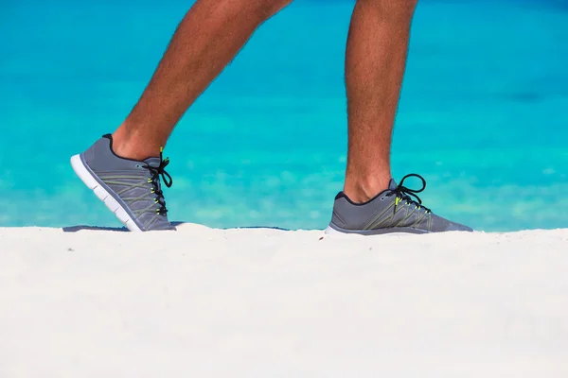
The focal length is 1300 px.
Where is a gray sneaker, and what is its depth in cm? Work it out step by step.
Position in the image: (388, 214)
Edges: (333, 214), (471, 229)
Span in the image = sqrt((471 - 333)^2 + (229 - 214)^2) = 139 px
Actual span ≈ 27.5 cm
Depth = focal length * actual span / span in the image = 1300 * 27.5 / 139 = 257.2 cm
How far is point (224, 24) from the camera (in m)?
2.436
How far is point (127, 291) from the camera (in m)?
2.003
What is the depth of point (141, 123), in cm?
250.9
